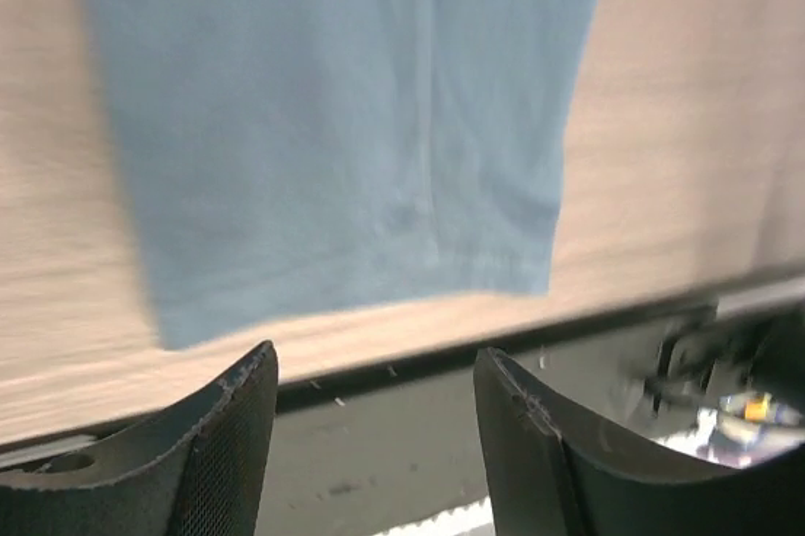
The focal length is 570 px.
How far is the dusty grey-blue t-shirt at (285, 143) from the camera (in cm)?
25.3
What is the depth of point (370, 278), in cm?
27.5
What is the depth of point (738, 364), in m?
0.39
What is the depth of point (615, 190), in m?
0.30
